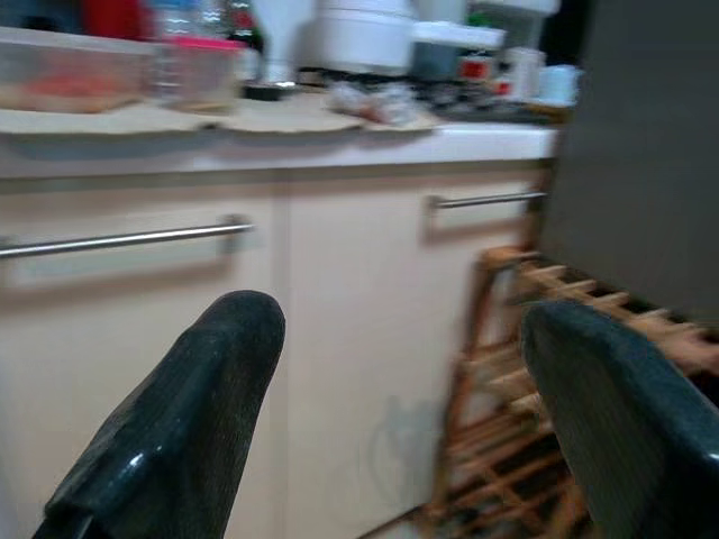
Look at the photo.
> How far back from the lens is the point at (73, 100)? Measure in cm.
The depth is 36.8 centimeters.
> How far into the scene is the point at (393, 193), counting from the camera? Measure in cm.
Roughly 52.9 centimeters from the viewpoint.
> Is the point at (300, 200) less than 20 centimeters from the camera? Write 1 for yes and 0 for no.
0
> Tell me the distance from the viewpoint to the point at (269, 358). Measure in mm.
94 millimeters.
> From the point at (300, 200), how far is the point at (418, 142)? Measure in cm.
It's about 14.9 centimeters.
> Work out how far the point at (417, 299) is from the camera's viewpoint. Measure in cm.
63.2 centimeters, roughly.
